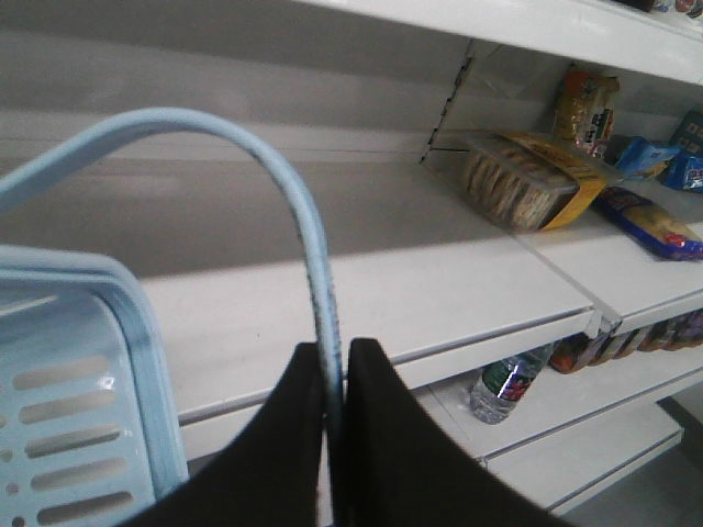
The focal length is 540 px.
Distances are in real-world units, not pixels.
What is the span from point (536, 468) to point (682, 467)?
0.923 m

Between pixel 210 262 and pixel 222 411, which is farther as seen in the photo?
pixel 210 262

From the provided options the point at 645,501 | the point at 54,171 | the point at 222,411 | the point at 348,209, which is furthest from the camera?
the point at 645,501

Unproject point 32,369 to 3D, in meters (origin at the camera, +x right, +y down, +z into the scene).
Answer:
(-0.129, 0.055, 0.231)

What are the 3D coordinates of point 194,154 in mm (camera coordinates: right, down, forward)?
(-164, -98, 623)

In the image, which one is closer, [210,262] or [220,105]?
[210,262]

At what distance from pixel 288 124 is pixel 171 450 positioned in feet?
1.609

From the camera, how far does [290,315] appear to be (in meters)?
0.468

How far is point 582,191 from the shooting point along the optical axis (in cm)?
71.3

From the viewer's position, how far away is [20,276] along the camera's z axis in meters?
0.203

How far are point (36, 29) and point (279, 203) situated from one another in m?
0.276

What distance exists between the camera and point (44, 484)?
24.2cm

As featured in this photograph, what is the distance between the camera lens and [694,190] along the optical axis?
117.9 cm

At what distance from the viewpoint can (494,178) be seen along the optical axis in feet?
2.369

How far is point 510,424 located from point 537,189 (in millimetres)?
408

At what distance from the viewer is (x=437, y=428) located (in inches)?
3.22

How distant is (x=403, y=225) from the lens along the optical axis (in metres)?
0.656
